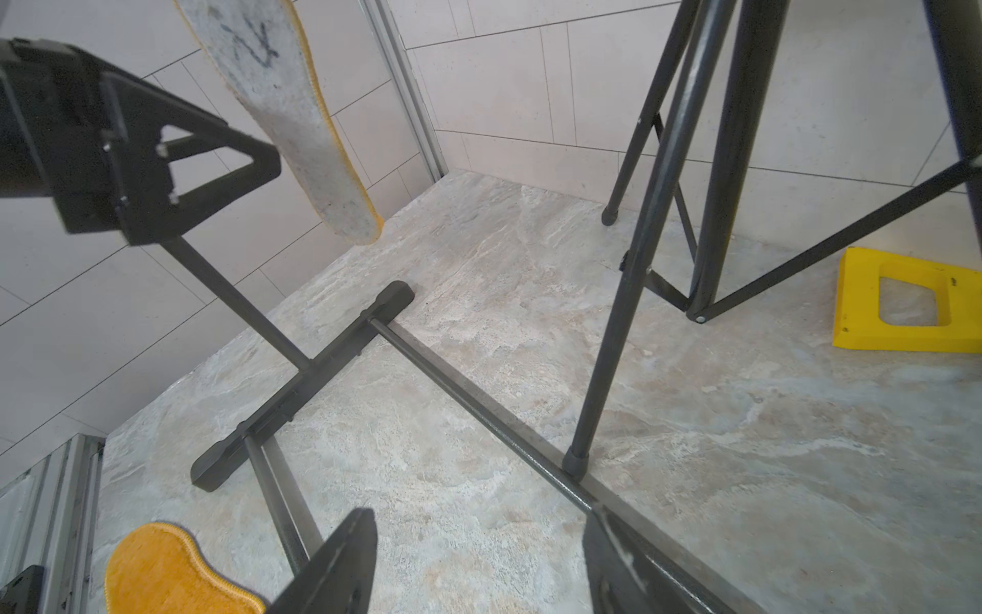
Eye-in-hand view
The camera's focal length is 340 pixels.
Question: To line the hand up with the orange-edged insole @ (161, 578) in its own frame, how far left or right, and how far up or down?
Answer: Left by 12 in, down by 10 in.

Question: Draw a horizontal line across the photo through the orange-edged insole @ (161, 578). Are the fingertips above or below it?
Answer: Above.

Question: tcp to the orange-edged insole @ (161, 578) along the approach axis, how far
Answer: 5 in.

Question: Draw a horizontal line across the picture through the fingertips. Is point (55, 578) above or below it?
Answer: Below.

